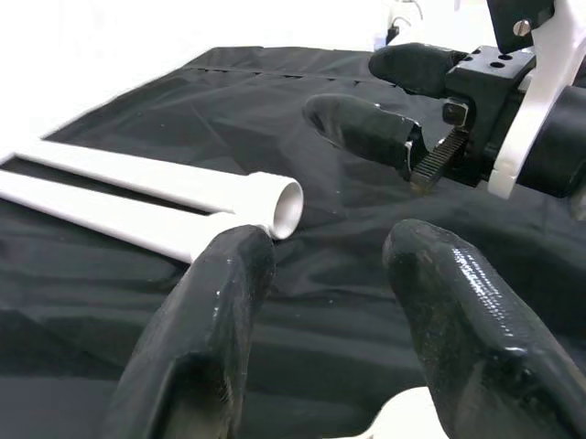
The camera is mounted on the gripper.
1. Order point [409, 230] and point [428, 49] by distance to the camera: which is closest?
point [409, 230]
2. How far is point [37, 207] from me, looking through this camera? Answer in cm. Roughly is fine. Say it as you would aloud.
thirty-two centimetres
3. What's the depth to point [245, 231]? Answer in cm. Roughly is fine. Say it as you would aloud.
nine centimetres
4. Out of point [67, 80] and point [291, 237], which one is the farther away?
point [67, 80]
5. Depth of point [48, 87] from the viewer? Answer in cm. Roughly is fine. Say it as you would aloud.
forty-three centimetres
